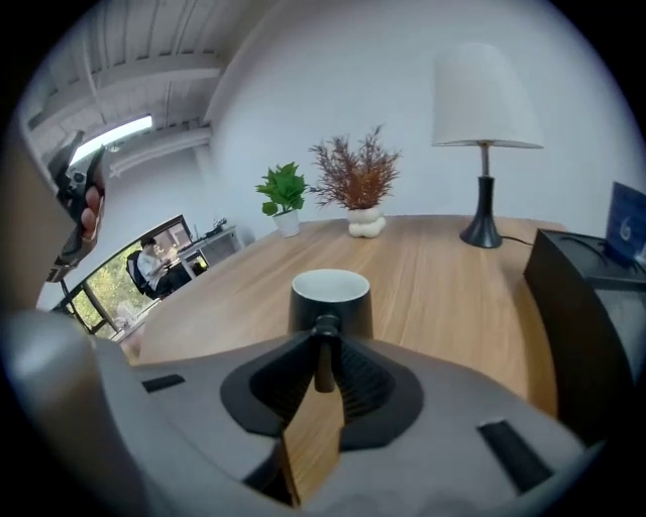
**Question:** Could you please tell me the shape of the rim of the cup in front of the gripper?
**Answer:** Round

**Question:** How far does the spot at pixel column 324, row 328 lie from the point of view of this shot, in centimeters? Answer in JSON.
**Answer:** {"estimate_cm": 9.8}

**Question:** How far away does the spot at pixel column 328, row 227 sit from the point where this was shot, in centimeters? Answer in JSON.
**Answer:** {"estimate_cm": 59.9}

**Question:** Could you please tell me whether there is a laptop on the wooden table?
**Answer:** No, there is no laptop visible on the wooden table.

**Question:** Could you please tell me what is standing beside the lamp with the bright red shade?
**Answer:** The lamp's shade is actually white rather than red, and a black box-like object stands to the right of the lamp.

